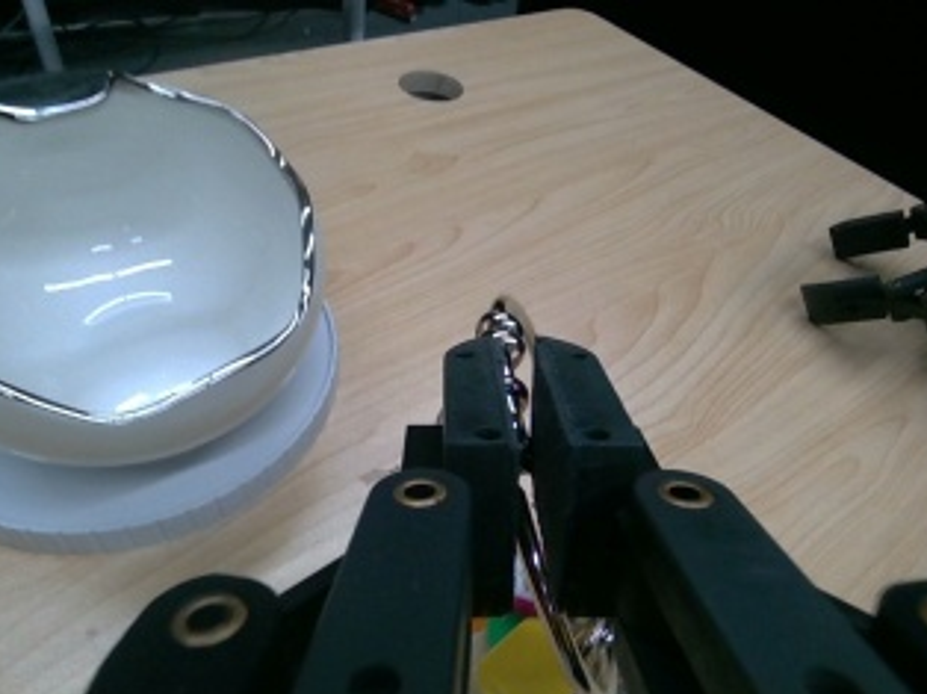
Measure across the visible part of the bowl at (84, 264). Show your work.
Real size ≈ 12.4 cm
Edge pixels: (82, 75), (82, 465)
Size in pixels = 465 - 75 = 390 px
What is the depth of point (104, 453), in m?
0.19
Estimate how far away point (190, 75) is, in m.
0.44
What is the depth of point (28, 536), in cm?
21.2
